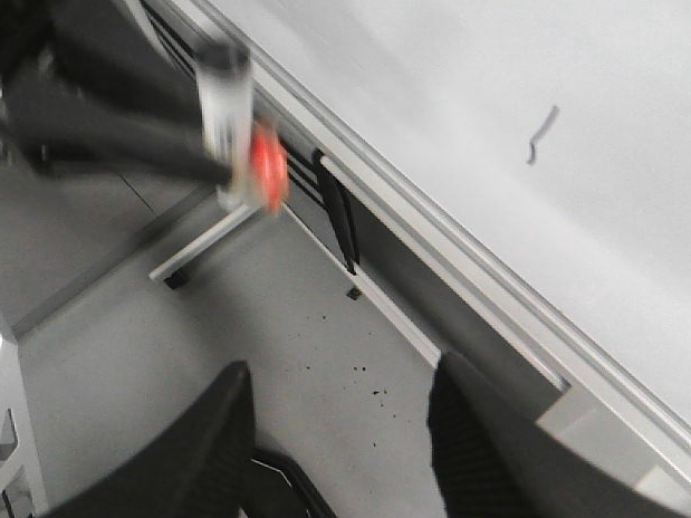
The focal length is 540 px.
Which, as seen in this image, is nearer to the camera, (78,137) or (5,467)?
(78,137)

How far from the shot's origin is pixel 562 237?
0.868 feet

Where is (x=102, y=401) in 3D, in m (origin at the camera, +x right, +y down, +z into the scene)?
(-0.554, 0.324, 1.262)

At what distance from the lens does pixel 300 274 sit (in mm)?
1328

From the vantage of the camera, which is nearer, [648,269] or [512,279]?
[648,269]

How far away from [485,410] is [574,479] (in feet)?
0.065

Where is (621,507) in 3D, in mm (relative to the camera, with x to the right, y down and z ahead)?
(32, 28, 64)

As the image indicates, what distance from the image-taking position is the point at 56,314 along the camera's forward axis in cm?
137.6

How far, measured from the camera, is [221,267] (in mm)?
1367

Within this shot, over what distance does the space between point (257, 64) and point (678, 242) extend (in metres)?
0.413

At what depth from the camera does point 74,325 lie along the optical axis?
4.447 feet

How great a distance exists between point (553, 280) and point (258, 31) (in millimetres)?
291

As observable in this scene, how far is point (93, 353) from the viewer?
4.321ft

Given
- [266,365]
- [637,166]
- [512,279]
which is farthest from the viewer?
[266,365]

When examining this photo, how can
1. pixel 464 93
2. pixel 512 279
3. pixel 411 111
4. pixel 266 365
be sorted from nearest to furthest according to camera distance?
pixel 464 93 → pixel 411 111 → pixel 512 279 → pixel 266 365

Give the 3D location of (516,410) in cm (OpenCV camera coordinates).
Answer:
(2.8, 2.5, 9.0)

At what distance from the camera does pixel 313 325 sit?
126.8cm

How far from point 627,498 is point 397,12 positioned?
23.2cm

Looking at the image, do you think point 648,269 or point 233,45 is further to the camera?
point 648,269

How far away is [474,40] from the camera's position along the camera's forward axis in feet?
0.719

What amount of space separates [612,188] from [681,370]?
10.6 cm

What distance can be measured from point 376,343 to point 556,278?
947 mm

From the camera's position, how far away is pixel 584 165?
0.216m
